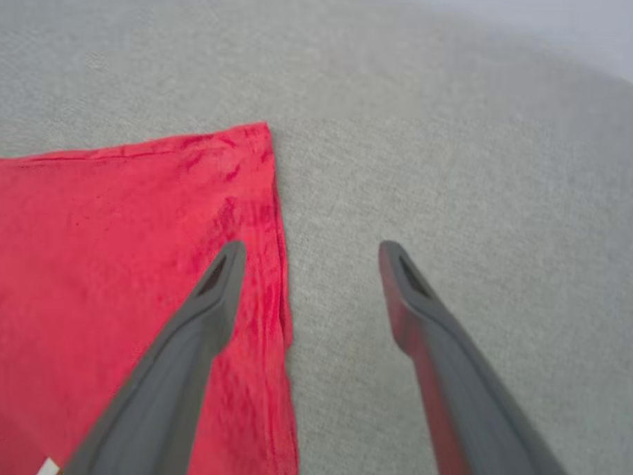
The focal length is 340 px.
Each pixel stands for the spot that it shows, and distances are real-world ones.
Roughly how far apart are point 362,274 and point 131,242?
156mm

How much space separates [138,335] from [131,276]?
1.50 inches

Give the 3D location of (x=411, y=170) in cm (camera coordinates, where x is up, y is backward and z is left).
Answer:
(5.0, -25.7, -7.1)

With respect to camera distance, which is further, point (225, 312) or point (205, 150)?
point (205, 150)

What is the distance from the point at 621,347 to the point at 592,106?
20.6 cm

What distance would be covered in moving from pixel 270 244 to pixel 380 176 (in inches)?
3.77

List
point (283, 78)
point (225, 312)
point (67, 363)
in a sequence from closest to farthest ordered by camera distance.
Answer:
point (225, 312)
point (67, 363)
point (283, 78)

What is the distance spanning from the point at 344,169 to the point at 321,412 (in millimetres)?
164

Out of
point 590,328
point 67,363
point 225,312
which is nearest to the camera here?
point 225,312

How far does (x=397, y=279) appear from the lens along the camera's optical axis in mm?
92

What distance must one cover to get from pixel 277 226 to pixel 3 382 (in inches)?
7.61

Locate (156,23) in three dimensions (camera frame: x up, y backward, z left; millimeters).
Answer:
(191, -292, 143)

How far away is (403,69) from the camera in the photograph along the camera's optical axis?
0.291 m

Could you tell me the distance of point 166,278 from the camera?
0.218 m

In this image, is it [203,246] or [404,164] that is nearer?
[203,246]

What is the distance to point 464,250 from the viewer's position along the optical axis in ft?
0.791

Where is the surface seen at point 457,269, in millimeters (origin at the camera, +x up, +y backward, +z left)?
(-21, -237, -96)

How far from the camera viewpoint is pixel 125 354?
0.205 metres

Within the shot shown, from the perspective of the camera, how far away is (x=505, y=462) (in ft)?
0.180

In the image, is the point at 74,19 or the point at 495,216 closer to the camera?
the point at 495,216

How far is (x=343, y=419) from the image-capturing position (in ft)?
0.688

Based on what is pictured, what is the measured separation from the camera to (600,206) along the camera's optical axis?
0.862 ft

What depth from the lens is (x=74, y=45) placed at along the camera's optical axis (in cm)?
27.8
